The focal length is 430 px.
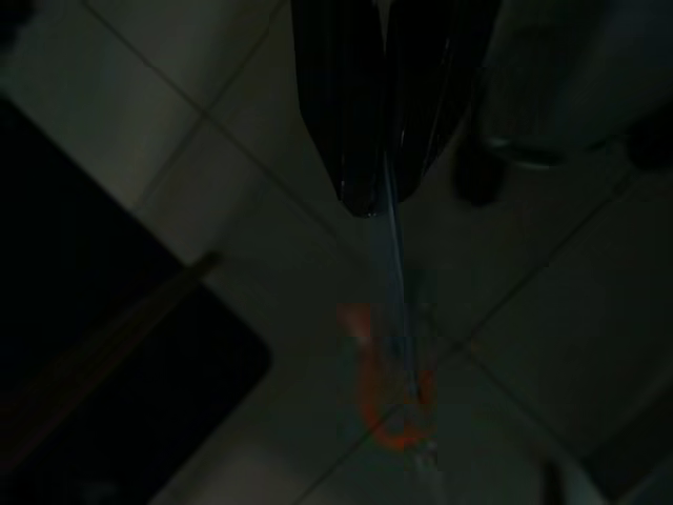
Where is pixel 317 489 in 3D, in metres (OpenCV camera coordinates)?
(-0.039, 0.471, 0.826)

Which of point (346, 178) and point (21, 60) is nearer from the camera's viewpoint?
point (346, 178)

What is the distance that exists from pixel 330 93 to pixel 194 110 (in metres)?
0.742

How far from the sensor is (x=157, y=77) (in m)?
0.756

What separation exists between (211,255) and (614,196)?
0.671 meters

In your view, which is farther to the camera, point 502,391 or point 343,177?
point 502,391

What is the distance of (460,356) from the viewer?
713mm

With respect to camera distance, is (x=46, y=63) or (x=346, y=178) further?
(x=46, y=63)

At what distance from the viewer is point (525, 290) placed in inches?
27.56

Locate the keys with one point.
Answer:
(387,383)

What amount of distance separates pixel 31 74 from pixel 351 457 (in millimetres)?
967

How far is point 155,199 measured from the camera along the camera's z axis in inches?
29.70

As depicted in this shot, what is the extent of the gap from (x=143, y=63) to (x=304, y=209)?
0.401m

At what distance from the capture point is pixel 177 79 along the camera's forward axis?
74.7cm

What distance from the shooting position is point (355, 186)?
9.1cm

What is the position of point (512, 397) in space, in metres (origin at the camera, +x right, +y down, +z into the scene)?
(0.300, 0.255, 0.726)

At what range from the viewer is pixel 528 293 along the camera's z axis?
70.1 centimetres

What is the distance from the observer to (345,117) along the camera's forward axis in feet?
0.249
